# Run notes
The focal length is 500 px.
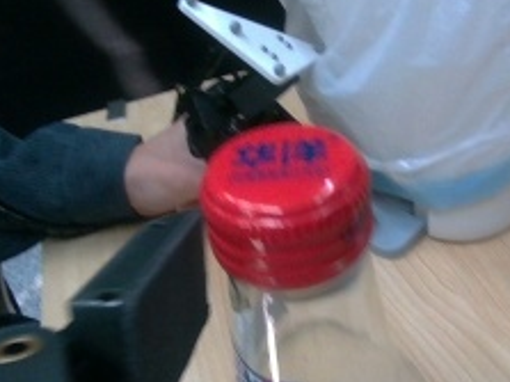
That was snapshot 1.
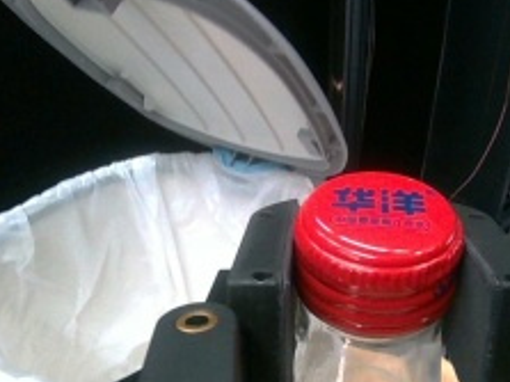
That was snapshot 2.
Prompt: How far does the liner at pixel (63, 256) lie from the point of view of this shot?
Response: 35.6 cm.

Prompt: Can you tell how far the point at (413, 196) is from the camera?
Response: 9.5 cm.

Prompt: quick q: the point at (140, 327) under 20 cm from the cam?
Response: No.

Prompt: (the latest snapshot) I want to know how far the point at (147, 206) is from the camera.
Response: 39.0 cm.

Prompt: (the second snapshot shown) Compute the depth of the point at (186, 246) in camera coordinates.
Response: 41.2 cm.

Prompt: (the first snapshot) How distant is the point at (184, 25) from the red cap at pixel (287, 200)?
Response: 133.0 cm.

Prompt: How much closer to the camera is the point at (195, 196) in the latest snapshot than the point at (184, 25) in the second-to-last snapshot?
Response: 93.6 cm.

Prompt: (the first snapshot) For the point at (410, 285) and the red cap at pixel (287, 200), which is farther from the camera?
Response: The point at (410, 285).

